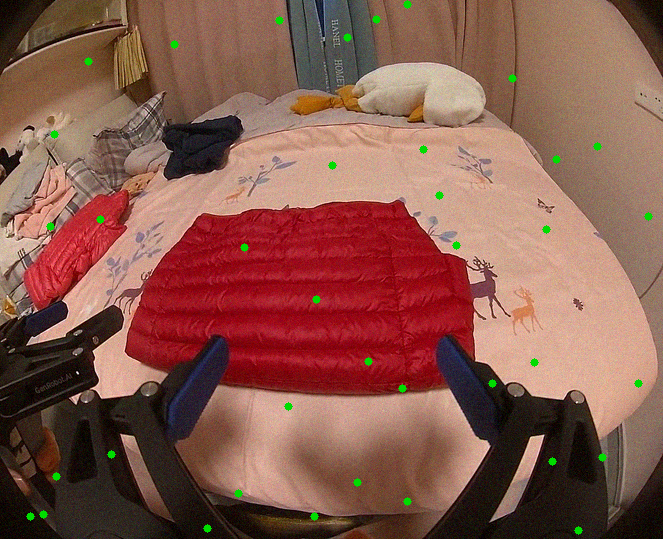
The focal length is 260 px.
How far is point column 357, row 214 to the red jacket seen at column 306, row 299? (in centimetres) 17.0
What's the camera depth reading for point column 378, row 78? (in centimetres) 73.3
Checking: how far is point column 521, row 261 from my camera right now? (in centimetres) 34.4
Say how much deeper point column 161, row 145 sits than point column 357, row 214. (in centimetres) 47.4
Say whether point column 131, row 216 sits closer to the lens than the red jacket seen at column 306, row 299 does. no
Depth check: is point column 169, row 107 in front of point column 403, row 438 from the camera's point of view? no
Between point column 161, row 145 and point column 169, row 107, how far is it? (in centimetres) 75.7
